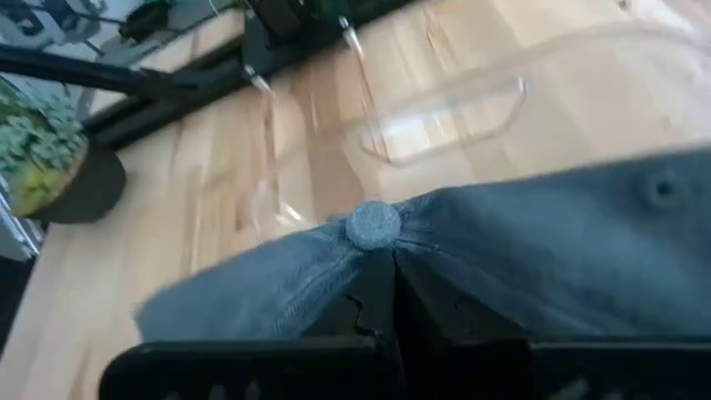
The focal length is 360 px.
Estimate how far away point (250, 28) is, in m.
0.401
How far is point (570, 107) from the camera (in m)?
0.234
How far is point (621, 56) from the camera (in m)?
0.237
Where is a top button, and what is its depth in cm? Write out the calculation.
Location: (372, 226)
Endpoints: (346, 230), (401, 221)
Apparent size = √((401 − 346)² + (230 − 221)²) = 56 px
Physical size ≈ 1.7 cm
Depth = focal length × physical size / apparent size = 360 × 1.7 / 56 = 10.9 cm
